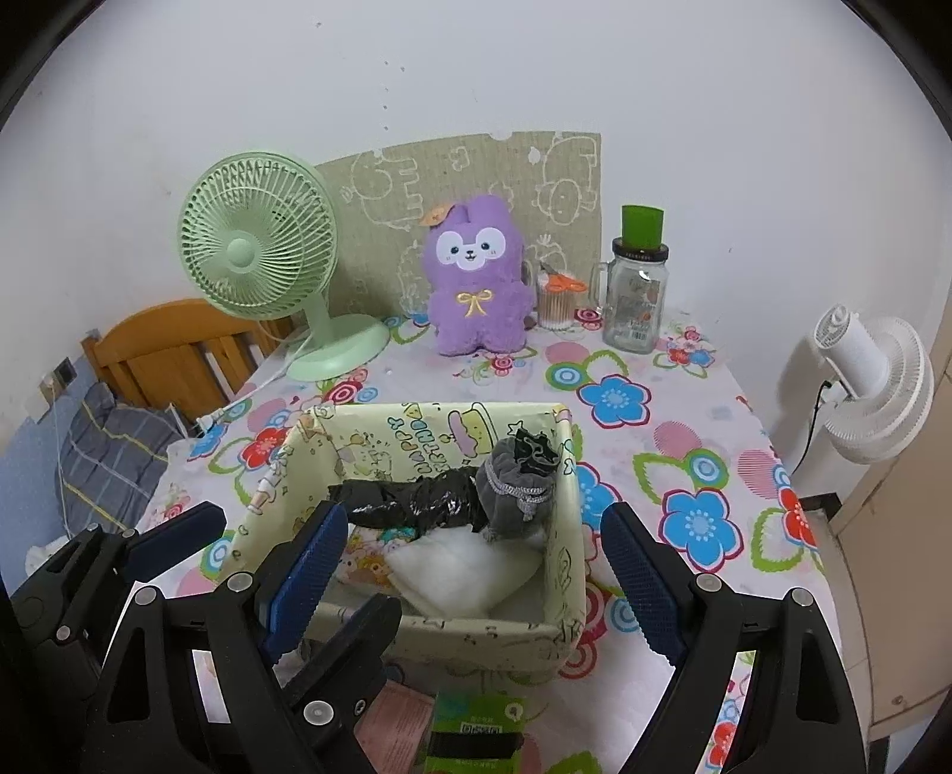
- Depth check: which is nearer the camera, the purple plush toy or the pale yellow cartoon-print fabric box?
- the pale yellow cartoon-print fabric box
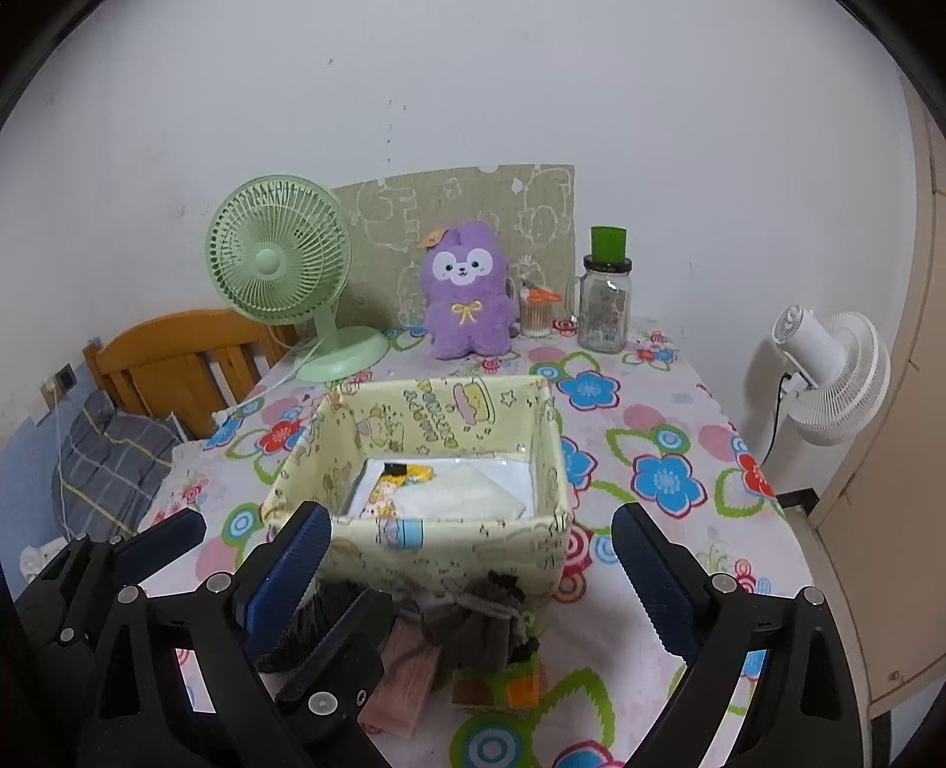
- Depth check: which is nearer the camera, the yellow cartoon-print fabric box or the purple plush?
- the yellow cartoon-print fabric box
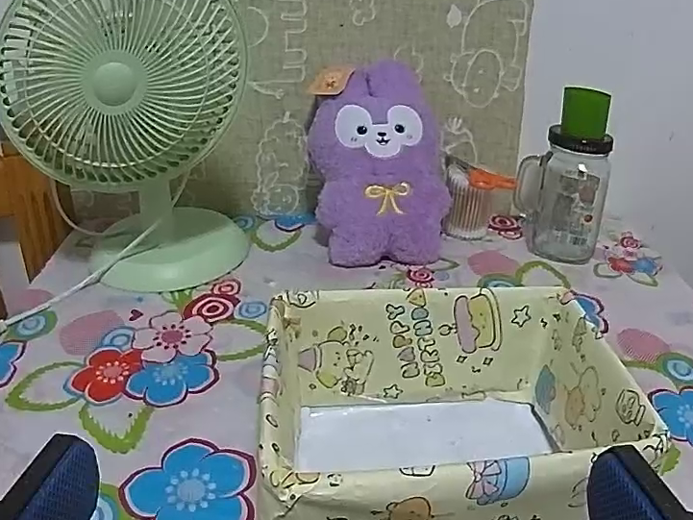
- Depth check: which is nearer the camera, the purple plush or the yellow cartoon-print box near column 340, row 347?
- the yellow cartoon-print box
